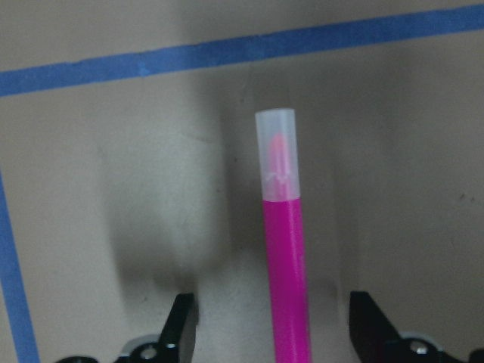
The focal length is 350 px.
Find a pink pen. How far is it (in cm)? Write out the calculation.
Position in the image: (276, 128)
Edges: (265, 237), (302, 235)
Span in pixels = sqrt((302 - 265)^2 + (237 - 235)^2) = 37 px
Actual span ≈ 1.5 cm
Distance from the camera = focal length * actual span / span in pixels = 350 * 1.5 / 37 = 14.2 cm
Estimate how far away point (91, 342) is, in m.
0.158
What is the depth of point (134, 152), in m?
0.149
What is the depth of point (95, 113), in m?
0.147
